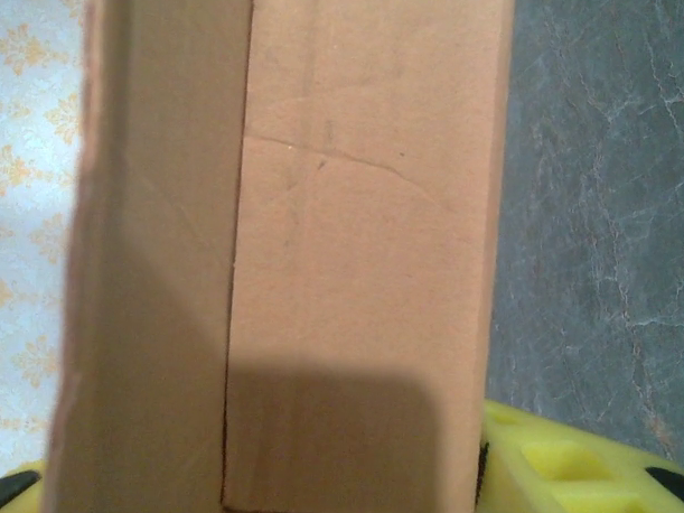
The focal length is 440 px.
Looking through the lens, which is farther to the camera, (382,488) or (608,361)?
(608,361)

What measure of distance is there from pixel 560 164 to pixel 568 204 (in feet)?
0.123

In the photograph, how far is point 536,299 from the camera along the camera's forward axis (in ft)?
1.233

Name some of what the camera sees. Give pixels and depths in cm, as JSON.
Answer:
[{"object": "box", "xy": [361, 266], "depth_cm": 6.2}]

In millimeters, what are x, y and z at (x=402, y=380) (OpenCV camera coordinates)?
(8, 17, 62)

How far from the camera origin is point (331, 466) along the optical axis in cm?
6.4

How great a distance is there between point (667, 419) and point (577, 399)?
0.069 m

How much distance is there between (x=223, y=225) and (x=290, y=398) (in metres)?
0.026

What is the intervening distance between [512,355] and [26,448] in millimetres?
478

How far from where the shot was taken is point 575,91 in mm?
354

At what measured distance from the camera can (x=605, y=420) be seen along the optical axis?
0.966 ft

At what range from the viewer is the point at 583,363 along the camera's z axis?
318 mm

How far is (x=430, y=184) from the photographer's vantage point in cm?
6.1

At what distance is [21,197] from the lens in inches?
17.00

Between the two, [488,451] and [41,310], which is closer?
[488,451]

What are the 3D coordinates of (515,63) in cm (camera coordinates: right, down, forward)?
(17.5, -19.5, 44.3)

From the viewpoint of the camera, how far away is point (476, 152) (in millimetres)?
61

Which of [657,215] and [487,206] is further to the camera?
[657,215]
